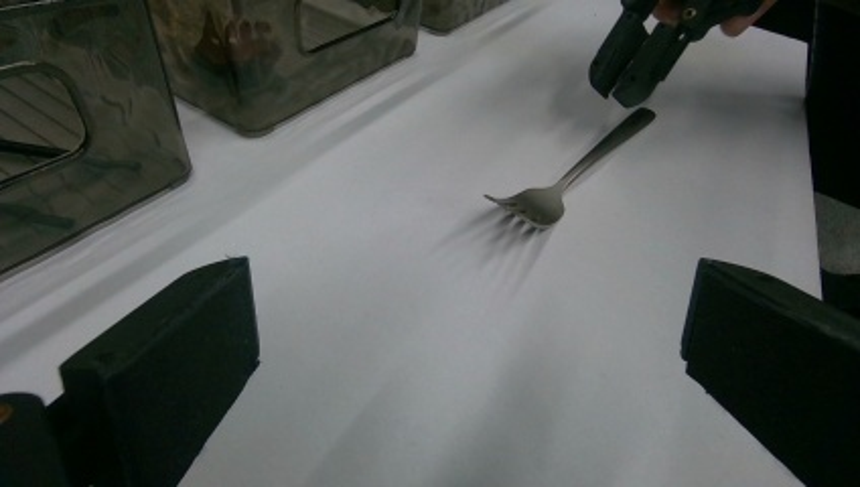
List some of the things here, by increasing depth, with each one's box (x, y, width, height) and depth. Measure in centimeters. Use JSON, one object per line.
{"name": "transparent gray plastic bin", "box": [0, 0, 191, 274], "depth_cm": 14.6}
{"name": "transparent gray plastic bin", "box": [148, 0, 272, 136], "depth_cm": 19.4}
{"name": "silver metal fork", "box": [485, 108, 170, 121], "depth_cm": 21.0}

